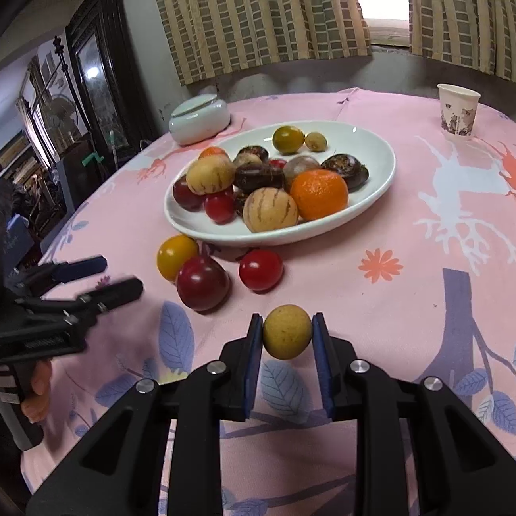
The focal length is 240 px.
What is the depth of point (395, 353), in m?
0.131
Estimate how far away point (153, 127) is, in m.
1.214
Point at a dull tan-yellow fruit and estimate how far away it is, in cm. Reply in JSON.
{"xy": [288, 325], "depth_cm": 11.0}
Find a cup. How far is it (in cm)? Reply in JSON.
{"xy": [458, 103], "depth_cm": 23.4}
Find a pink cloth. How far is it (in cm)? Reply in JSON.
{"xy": [474, 278], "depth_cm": 14.6}
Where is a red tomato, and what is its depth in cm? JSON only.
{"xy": [262, 266], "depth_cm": 16.9}
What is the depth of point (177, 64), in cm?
82.7
